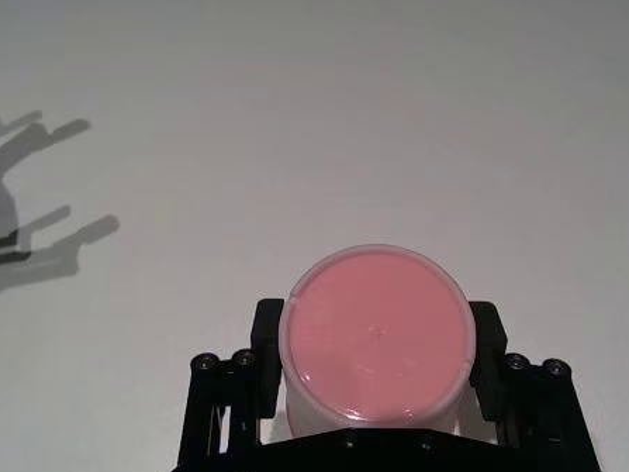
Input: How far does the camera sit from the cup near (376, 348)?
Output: 152 mm
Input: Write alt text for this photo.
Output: A black robot gripper holds a round, pink-topped container against a plain light grey surface.
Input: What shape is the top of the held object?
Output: Round, like a disc
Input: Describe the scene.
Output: A black two-fingered gripper holds a round container with a pink top and a pale rim. Behind it is a plain, light grey surface. Grey shadows with finger-like shapes fall on the surface at the left.
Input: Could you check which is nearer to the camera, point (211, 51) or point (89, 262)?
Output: Point (89, 262)
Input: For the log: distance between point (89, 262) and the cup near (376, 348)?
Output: 196 mm
